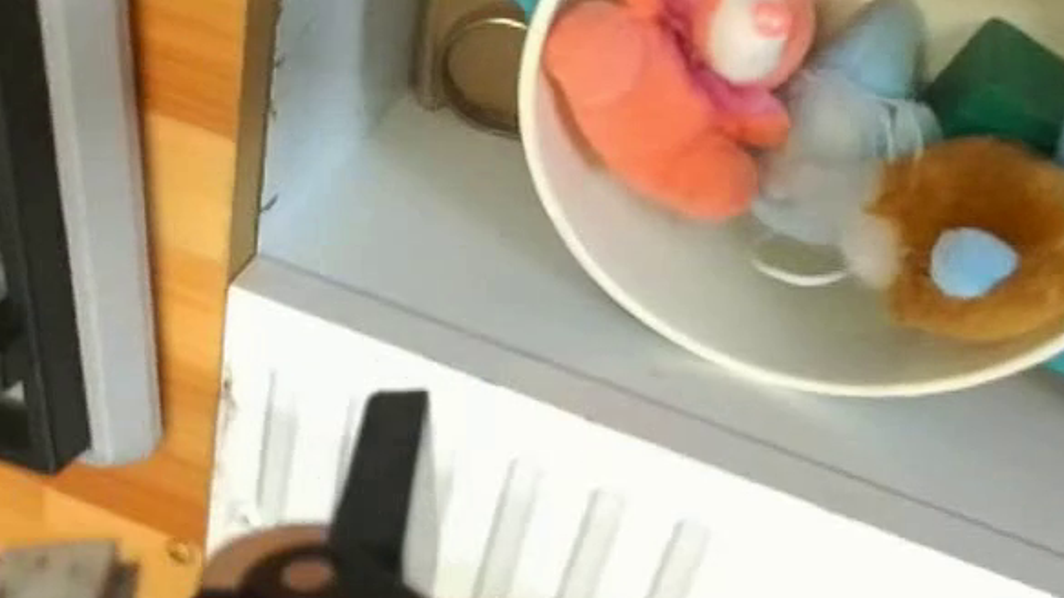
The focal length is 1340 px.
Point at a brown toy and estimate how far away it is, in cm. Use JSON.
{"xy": [977, 240], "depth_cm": 24.0}
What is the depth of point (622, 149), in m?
0.26
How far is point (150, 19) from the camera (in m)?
0.24
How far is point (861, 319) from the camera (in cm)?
28.7
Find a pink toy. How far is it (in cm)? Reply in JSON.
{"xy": [668, 57], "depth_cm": 25.8}
